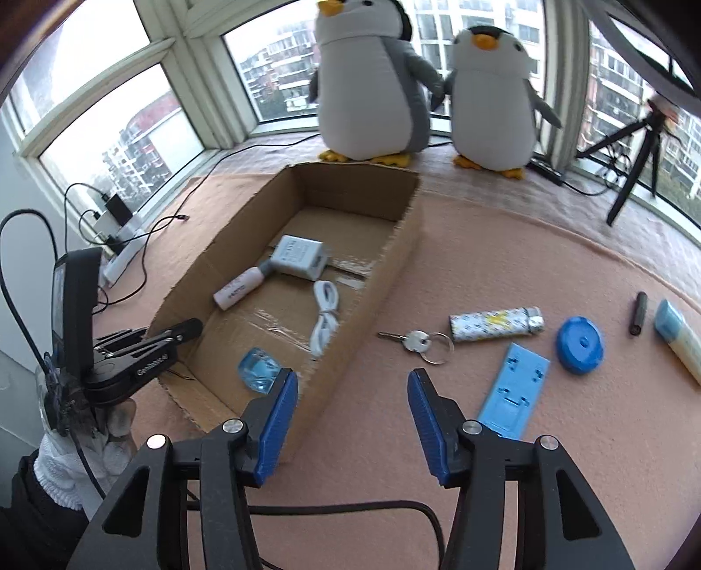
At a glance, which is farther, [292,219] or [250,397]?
[292,219]

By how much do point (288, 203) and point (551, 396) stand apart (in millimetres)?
335

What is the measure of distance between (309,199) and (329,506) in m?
0.324

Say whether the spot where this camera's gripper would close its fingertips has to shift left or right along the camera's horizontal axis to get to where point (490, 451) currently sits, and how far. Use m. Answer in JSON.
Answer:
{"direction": "right", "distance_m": 0.039}

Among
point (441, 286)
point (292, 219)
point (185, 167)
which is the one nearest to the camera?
point (441, 286)

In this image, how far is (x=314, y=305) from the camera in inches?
9.59

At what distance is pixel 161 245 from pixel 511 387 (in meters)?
0.537

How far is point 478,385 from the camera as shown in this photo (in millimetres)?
182

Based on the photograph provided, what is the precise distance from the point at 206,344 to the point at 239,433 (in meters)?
0.210

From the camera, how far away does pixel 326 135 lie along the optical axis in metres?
0.366

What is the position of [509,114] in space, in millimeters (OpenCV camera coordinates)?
(190, -230, 226)

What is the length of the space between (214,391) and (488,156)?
0.419 metres

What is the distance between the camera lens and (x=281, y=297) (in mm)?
259

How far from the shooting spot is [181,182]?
51.0 centimetres

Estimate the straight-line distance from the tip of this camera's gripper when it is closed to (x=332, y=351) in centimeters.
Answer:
3.6

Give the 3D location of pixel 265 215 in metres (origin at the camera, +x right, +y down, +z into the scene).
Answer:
(-0.098, -0.101, 0.284)

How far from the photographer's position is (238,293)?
0.838 feet

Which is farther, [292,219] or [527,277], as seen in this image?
[292,219]

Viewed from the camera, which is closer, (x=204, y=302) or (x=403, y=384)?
(x=403, y=384)

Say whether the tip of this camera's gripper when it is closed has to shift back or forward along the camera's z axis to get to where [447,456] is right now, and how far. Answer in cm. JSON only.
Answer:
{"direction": "back", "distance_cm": 6.3}

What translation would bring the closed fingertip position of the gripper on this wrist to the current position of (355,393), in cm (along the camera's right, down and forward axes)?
(0.2, 3.2, 7.0)

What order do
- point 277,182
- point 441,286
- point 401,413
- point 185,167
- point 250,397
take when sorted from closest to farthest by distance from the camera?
point 401,413, point 250,397, point 441,286, point 277,182, point 185,167

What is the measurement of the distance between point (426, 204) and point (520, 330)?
0.181m

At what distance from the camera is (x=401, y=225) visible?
0.189 m

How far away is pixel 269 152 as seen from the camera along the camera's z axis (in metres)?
0.485

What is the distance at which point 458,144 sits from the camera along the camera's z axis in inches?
12.00

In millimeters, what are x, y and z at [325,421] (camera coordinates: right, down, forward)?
(-20, 89, 193)
